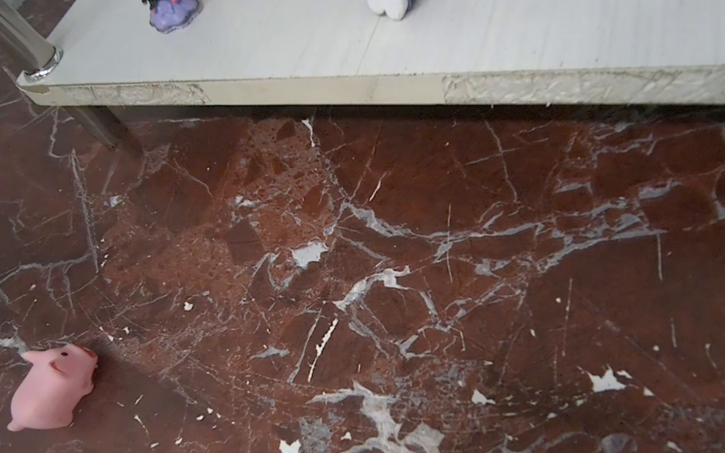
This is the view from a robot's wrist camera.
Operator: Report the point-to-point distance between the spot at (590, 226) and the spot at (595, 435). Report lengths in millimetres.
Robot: 91mm
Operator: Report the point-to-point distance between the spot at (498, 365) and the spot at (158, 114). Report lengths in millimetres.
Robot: 322mm
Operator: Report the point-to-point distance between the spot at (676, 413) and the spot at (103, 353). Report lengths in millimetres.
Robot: 291mm
